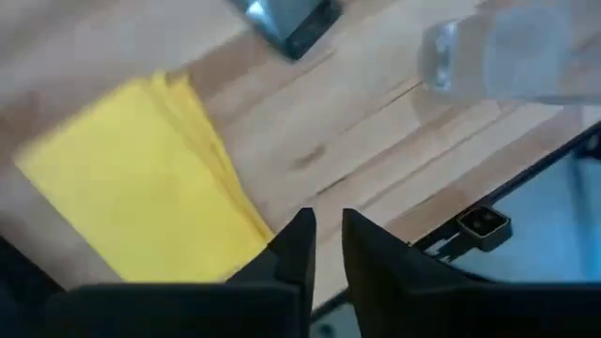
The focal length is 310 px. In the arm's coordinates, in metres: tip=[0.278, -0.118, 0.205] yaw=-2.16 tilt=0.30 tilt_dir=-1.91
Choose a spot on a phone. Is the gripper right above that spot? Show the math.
Phone: at (291, 22)
Where the gripper would land: (253, 136)
Gap right in the picture ~ 0.040 m
Gap up in the picture ~ 0.106 m
Picture right, in the arm's axes = (cos(yaw), sin(yaw)) = (cos(-2.16), sin(-2.16)) = (-0.556, -0.831)
Picture up, in the arm's axes = (-sin(yaw), cos(yaw)) = (0.831, -0.556)
Move = gap right * picture right + gap up * picture up = 0.040 * (-0.556, -0.831) + 0.106 * (0.831, -0.556) = (0.066, -0.092) m
Goal = tip + move = (0.278, -0.118) + (0.066, -0.092) = (0.344, -0.210) m
Length of the move = sqrt(0.066**2 + (-0.092)**2) = 0.113 m
Lined up (within 0.02 m)? 0.113 >= 0.02, so no
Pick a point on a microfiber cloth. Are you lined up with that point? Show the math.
Microfiber cloth: at (130, 168)
Where the gripper would land: (253, 136)
Gap right in the picture ~ -0.117 m
Gap up in the picture ~ -0.025 m
Picture right, in the arm's axes = (cos(yaw), sin(yaw)) = (cos(-2.16), sin(-2.16)) = (-0.556, -0.831)
Picture up, in the arm's axes = (-sin(yaw), cos(yaw)) = (0.831, -0.556)
Move = gap right * picture right + gap up * picture up = -0.117 * (-0.556, -0.831) + (-0.025) * (0.831, -0.556) = (0.044, 0.111) m
Goal = tip + move = (0.278, -0.118) + (0.044, 0.111) = (0.322, -0.007) m
Length of the move = sqrt(0.044**2 + 0.111**2) = 0.119 m
Lined up (within 0.02 m)? 0.119 >= 0.02, so no
